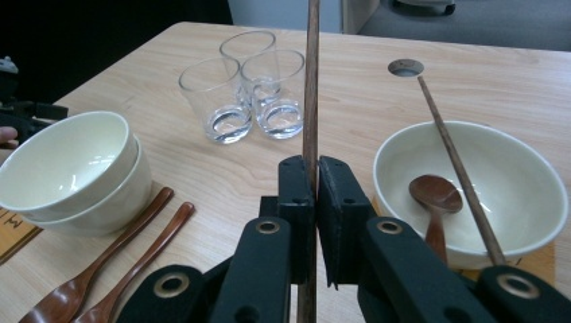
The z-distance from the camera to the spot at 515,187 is 0.223 meters.
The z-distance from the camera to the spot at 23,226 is 0.326 meters.
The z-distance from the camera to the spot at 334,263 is 0.079 meters.
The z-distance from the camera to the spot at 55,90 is 1.165 meters.
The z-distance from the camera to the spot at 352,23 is 1.640 meters.
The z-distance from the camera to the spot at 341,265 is 0.078 meters.
